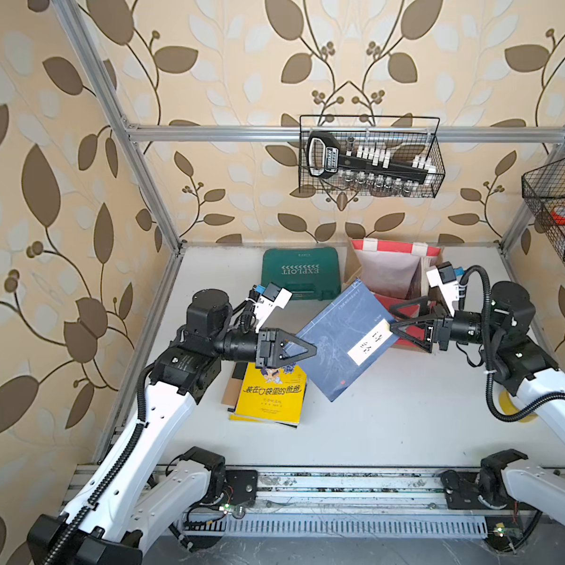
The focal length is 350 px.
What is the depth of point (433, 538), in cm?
69.8
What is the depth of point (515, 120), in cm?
91.4
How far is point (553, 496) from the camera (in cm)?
53.1
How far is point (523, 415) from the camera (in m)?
0.504
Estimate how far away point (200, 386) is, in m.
0.518
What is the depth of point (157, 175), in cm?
105.4
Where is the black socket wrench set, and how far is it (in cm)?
(368, 165), 84.5 cm
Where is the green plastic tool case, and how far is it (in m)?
(313, 272), 1.078 m
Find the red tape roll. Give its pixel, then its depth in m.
(561, 214), 0.818 m
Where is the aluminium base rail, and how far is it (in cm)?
(314, 501), 73.7 cm
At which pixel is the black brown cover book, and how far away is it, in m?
(230, 395), 0.791 m
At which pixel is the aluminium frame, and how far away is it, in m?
(135, 133), 0.924 m
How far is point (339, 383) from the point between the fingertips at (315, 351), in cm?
6.9
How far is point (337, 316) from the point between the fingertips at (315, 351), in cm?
7.4
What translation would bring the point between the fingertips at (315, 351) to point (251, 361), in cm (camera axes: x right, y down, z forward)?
-10.7, 1.0, -2.6
